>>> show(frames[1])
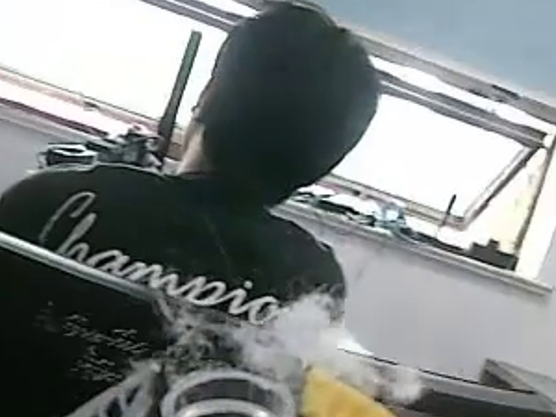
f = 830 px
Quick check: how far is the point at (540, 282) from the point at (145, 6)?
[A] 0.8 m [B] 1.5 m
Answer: B
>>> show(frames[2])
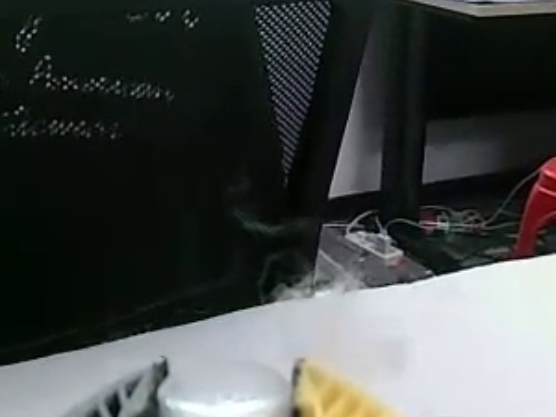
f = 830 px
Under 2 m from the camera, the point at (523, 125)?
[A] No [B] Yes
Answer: A
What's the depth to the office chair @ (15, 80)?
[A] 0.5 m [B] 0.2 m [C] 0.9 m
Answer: A
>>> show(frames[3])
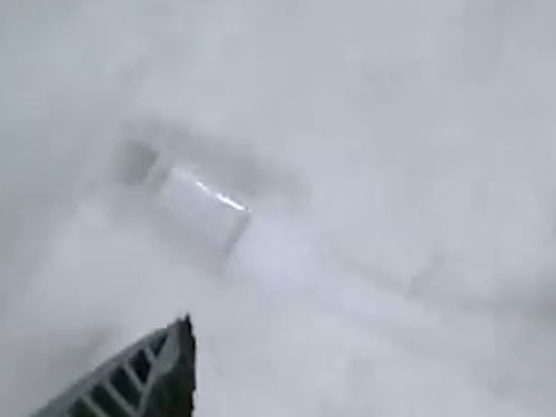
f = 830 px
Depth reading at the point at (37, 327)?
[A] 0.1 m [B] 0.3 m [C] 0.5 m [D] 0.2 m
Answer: D
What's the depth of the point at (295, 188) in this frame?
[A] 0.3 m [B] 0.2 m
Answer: B
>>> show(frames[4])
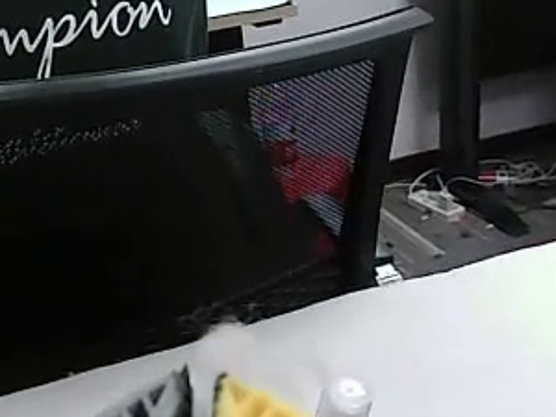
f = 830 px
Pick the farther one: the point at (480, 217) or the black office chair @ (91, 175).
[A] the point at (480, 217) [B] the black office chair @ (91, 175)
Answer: A
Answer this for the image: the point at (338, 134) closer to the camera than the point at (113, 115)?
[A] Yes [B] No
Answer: B
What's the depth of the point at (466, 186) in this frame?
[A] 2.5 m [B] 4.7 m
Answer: A
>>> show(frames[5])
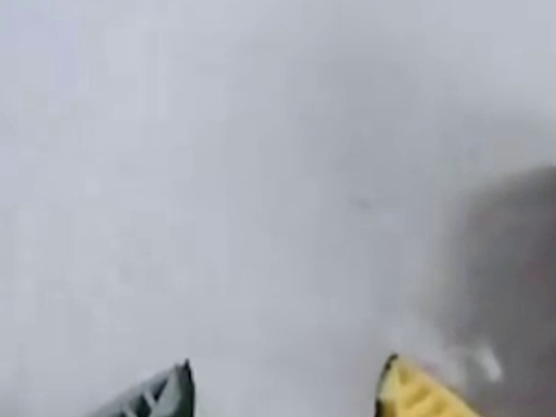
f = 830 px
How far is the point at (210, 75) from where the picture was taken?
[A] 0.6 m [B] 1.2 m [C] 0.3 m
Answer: C
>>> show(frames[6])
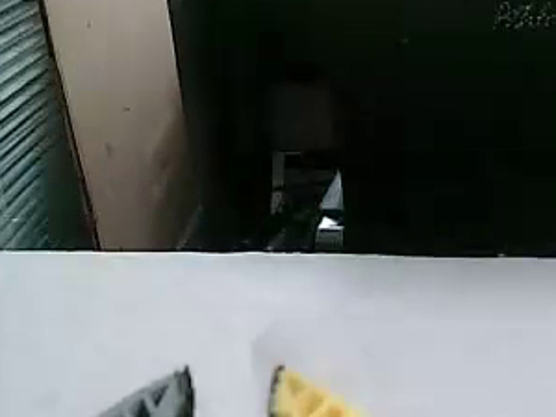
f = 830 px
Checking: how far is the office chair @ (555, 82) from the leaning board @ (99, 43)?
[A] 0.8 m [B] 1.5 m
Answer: A
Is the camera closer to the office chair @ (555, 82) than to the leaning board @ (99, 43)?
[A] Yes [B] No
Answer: A
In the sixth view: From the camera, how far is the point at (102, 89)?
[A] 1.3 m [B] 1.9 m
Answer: A
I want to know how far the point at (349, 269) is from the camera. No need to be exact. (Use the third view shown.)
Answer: 0.2 m
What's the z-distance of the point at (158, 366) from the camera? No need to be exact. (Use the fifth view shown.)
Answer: 0.2 m
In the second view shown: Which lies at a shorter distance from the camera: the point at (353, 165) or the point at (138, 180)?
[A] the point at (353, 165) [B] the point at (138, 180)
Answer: B
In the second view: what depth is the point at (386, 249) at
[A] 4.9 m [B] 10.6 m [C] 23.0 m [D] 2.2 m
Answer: D
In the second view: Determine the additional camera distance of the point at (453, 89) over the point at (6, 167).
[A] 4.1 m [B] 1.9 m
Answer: B
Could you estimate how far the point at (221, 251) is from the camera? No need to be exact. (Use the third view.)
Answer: 0.2 m
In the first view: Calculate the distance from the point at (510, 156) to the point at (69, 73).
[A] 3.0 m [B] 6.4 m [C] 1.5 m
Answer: C
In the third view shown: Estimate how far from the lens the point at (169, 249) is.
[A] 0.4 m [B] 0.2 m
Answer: B
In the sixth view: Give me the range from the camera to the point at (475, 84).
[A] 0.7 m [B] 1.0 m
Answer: A
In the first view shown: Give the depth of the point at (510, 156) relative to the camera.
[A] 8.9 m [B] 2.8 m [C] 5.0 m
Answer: B
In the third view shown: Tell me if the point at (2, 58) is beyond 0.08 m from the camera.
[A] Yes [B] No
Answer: A
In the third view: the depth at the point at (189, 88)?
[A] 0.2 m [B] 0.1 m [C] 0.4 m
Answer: A
